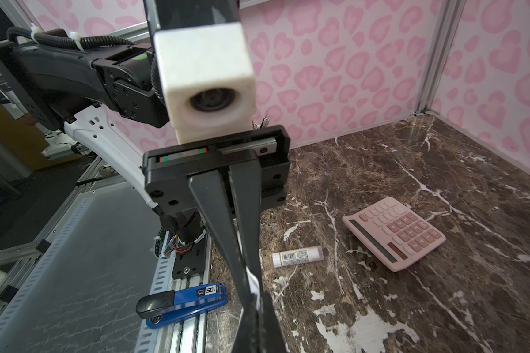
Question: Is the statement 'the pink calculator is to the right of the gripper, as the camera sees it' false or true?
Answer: true

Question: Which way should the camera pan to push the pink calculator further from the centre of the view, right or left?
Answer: left

